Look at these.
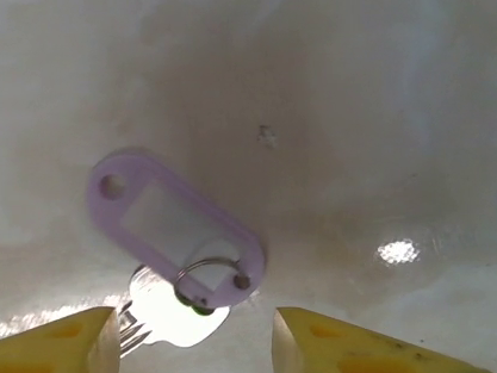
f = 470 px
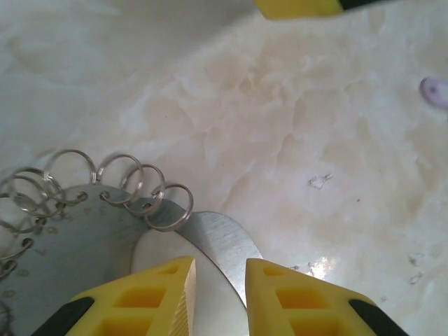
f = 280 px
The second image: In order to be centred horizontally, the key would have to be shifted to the left.
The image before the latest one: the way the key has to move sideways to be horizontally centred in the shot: right.
